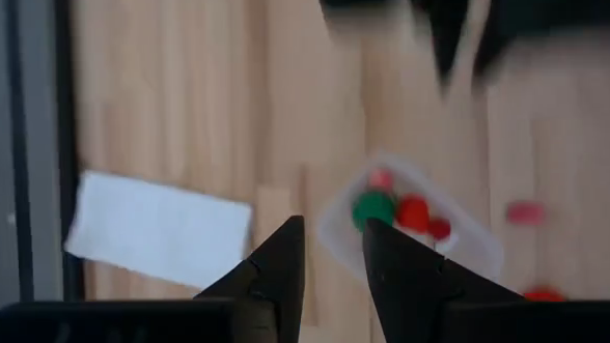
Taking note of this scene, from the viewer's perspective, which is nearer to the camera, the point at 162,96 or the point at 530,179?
the point at 530,179

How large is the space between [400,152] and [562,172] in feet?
0.60

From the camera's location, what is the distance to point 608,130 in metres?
0.38

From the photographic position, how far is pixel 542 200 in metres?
0.38

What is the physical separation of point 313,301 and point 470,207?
21.9 cm

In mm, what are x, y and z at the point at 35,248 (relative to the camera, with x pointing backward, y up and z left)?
(-455, -106, 371)

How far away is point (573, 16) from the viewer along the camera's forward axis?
121 millimetres

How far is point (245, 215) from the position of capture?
0.42m

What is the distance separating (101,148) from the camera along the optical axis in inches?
17.87

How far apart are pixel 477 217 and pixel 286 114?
0.849 ft

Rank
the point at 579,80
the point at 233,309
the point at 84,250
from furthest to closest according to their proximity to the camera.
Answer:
the point at 84,250, the point at 579,80, the point at 233,309

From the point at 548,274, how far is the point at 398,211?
0.19 meters

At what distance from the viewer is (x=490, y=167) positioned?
15.35 inches

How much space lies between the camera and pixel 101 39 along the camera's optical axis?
45.6 cm

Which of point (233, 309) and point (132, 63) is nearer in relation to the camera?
point (233, 309)

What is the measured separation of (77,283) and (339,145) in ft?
1.31

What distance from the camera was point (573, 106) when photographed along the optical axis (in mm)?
380

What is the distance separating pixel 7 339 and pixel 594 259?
0.50m

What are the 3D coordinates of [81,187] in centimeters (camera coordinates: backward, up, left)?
(-44.5, -2.1, 30.0)

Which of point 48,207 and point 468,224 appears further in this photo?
point 48,207

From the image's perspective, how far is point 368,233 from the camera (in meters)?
0.10

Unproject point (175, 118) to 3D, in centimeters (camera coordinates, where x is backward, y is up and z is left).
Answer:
(-44.1, 6.9, 17.0)

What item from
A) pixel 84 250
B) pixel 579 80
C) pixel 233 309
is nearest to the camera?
pixel 233 309
